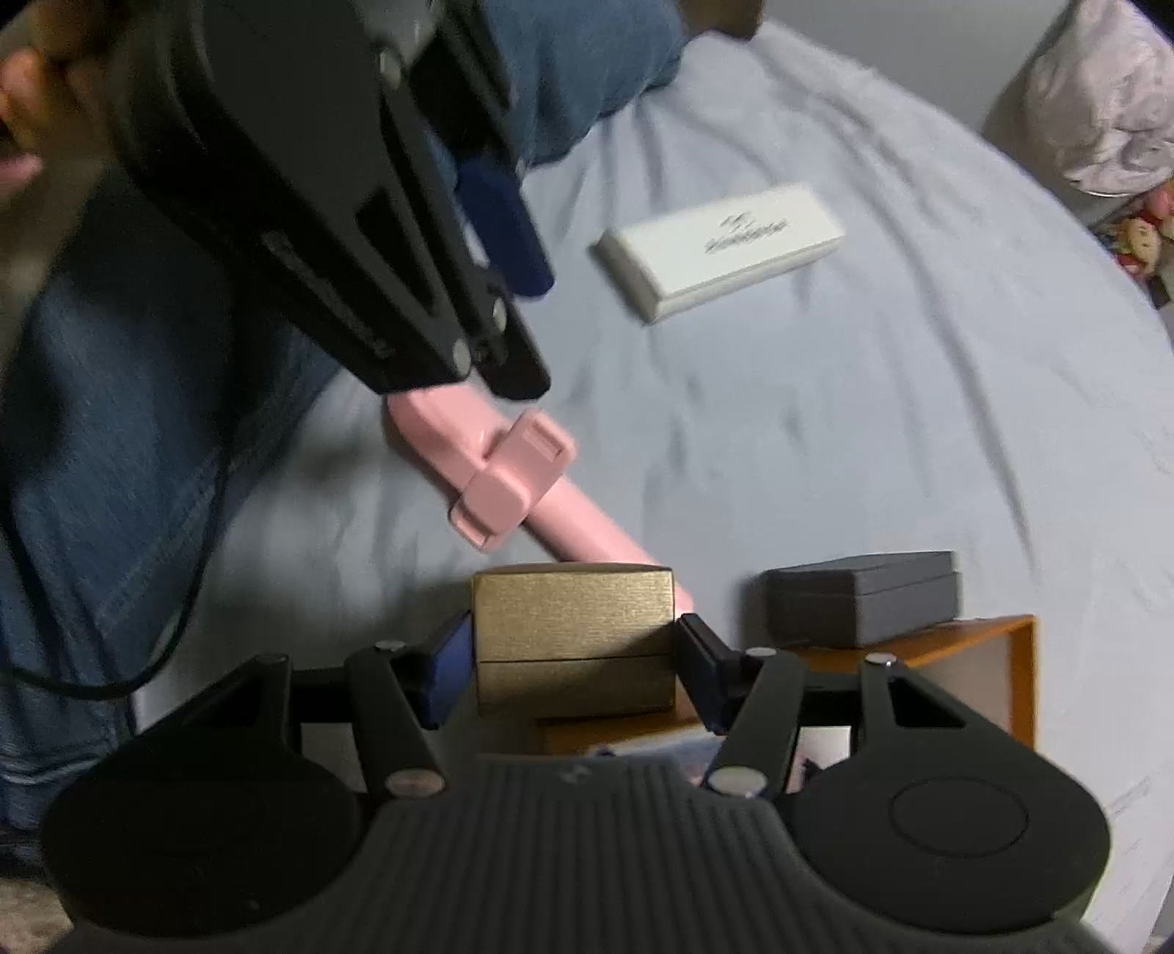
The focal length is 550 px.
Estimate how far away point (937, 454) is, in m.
0.274
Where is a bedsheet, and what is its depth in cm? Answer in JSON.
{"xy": [963, 382], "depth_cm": 29.9}
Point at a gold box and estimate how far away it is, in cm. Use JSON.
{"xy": [572, 641], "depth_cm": 12.6}
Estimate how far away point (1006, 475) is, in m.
0.299
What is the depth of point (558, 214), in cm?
22.6
